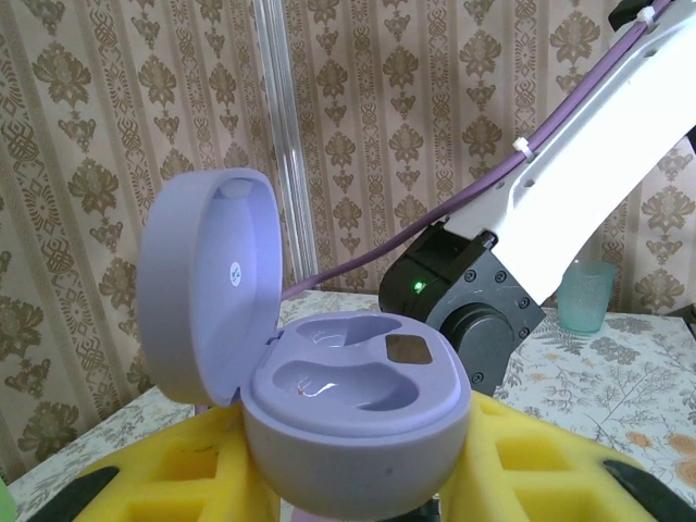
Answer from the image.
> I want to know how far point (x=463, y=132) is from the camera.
75.5 centimetres.
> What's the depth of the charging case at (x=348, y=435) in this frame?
5.7 centimetres.
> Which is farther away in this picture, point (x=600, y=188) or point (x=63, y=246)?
Point (x=63, y=246).
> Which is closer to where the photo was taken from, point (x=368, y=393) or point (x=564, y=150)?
Point (x=368, y=393).
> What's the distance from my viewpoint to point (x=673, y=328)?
61.5 centimetres.
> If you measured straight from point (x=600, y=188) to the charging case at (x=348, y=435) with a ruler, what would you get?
22.5 centimetres.
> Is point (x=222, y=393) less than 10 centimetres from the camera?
Yes.
